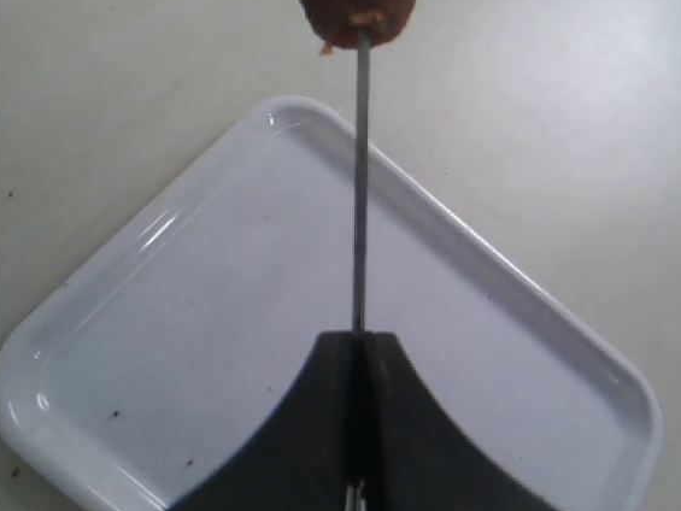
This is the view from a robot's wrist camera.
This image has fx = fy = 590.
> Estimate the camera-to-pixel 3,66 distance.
0.263 m.
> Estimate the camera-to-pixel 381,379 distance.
0.096 m.
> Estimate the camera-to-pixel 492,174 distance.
0.330 m.
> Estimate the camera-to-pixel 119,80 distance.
0.278 m.
